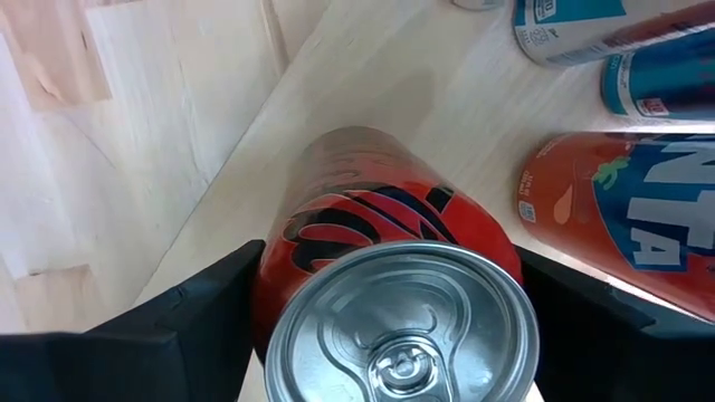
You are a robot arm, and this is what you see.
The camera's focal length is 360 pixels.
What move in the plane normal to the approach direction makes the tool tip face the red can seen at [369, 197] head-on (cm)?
Left by 0.8cm / up by 3.0cm.
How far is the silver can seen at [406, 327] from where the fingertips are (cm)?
3.9cm.
